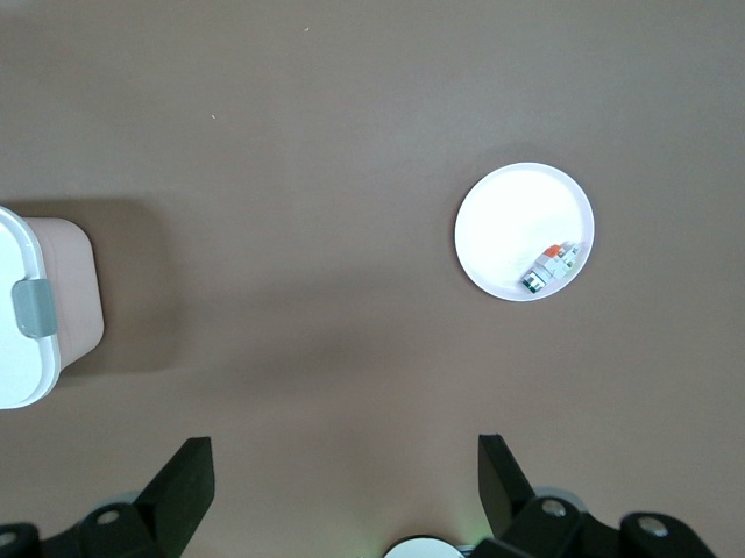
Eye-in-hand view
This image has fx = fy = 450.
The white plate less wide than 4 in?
No

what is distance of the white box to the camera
About 19.2 in

